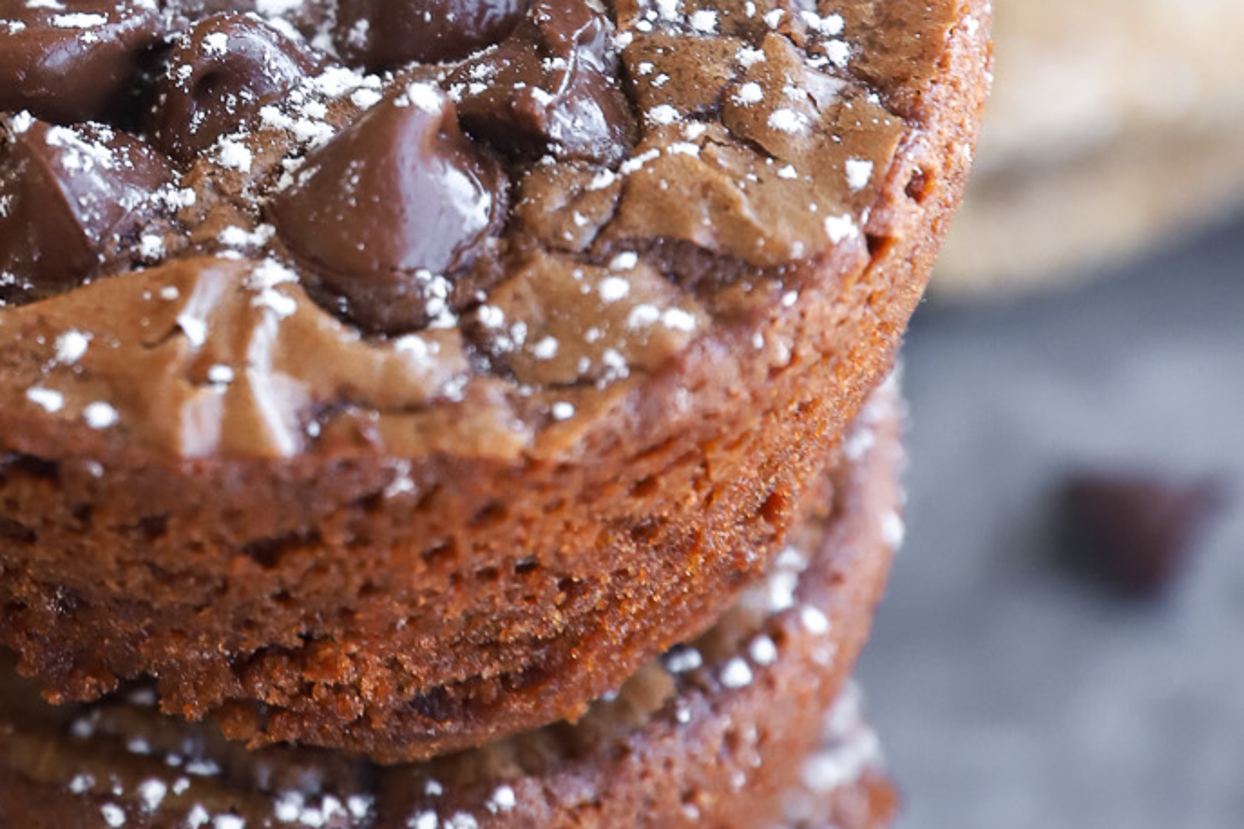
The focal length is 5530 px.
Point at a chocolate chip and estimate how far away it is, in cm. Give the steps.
Pixel: (390, 212)
Opposite edges: (341, 304), (444, 96)
Size in pixels = sqrt((444 - 341)^2 + (304 - 96)^2) = 232 px
Real size ≈ 1.0 cm
Depth = focal length * real size / size in pixels = 5530 * 1.0 / 232 = 23.8 cm
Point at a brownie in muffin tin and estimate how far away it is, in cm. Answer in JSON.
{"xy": [323, 118], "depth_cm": 25.0}
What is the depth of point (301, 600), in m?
0.240
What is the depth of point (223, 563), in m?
0.238
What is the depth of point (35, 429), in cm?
23.6
